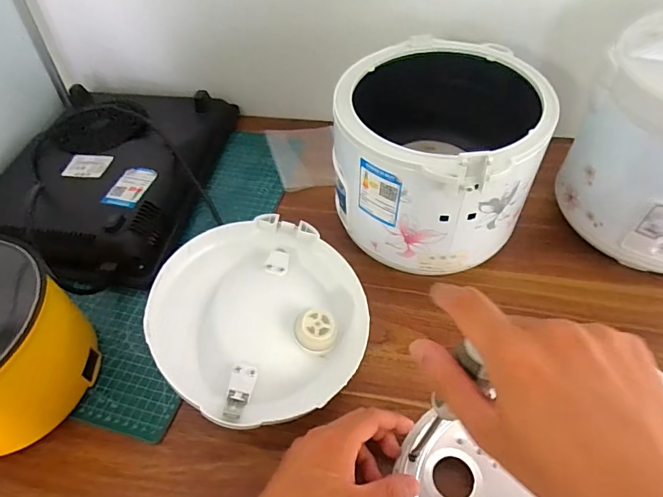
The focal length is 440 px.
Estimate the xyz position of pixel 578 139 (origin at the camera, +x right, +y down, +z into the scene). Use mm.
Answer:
(272, -120, 481)

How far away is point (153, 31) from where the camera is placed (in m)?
0.698

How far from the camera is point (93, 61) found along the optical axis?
2.308 feet

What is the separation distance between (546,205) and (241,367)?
40.3 cm

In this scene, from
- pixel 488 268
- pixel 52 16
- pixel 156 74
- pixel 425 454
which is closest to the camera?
pixel 425 454

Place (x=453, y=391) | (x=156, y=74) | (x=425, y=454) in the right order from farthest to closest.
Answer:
(x=156, y=74) > (x=425, y=454) > (x=453, y=391)

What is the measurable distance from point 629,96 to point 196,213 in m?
0.490

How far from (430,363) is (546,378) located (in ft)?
0.205

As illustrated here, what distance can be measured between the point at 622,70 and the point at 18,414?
1.994 feet

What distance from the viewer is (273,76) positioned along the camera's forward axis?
2.320 ft

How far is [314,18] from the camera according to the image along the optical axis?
680mm

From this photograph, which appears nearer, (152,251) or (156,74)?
(152,251)

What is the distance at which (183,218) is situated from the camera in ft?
1.852

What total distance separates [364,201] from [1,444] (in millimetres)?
385

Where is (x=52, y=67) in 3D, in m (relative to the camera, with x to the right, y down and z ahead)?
(-0.432, -0.279, 0.676)

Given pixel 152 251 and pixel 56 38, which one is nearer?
pixel 152 251

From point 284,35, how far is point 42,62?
0.368 m

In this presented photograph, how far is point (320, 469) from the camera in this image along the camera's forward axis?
0.318 metres

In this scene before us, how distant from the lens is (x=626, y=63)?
1.322 feet

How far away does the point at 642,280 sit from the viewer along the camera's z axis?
0.476 meters

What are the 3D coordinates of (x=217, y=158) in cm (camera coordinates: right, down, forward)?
(-16.6, -13.2, 63.8)

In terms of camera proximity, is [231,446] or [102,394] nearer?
[231,446]

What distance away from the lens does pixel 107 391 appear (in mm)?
436
